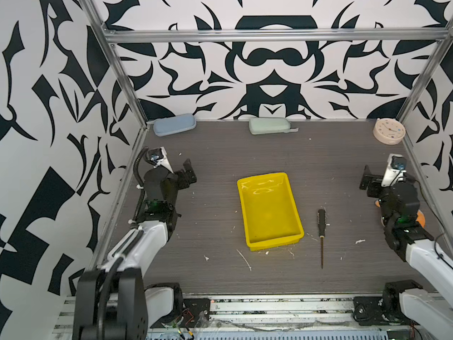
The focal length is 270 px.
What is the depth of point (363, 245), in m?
0.880
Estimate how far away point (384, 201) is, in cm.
72.2
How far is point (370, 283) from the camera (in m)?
0.813
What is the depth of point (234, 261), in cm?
85.0
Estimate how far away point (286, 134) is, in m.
1.175
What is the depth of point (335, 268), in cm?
84.1
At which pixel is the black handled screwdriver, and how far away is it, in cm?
(321, 216), 92.3 cm
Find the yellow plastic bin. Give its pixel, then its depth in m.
(270, 218), 0.930 m
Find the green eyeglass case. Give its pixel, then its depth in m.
(257, 126), 1.171 m
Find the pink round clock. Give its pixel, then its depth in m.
(388, 131), 1.165 m
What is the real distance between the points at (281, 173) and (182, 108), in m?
0.566
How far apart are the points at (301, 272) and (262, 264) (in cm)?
12.1
